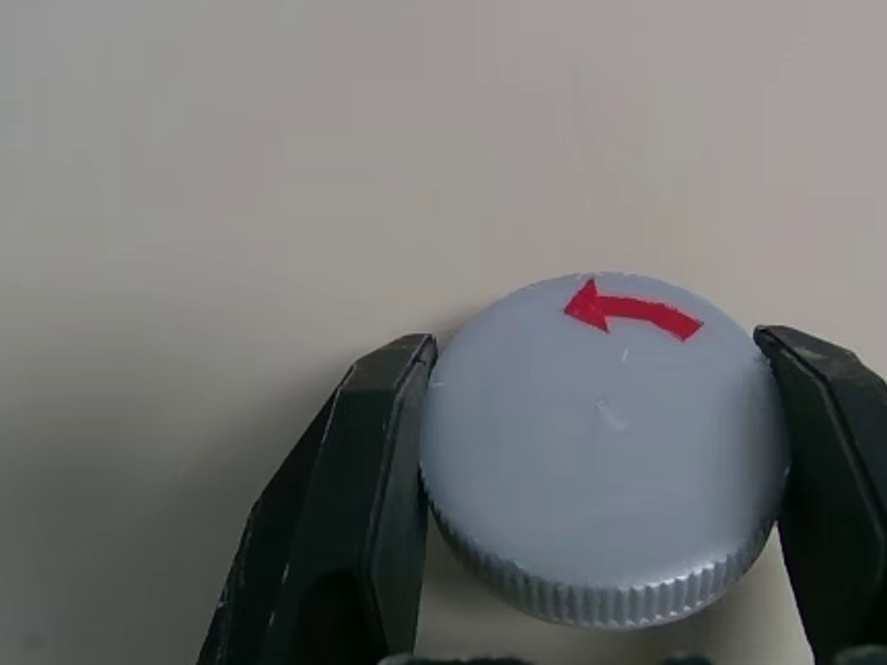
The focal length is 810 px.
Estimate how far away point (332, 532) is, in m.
0.079
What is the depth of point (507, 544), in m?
0.095
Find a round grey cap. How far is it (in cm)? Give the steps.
Position in the image: (608, 441)
Opposite edges: (422, 450), (785, 450)
Span in pixels = 785 - 422 = 363 px
Physical span ≈ 4.6 cm
Distance = focal length × physical span / span in pixels = 810 × 4.6 / 363 = 10.3 cm
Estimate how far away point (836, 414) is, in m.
0.093
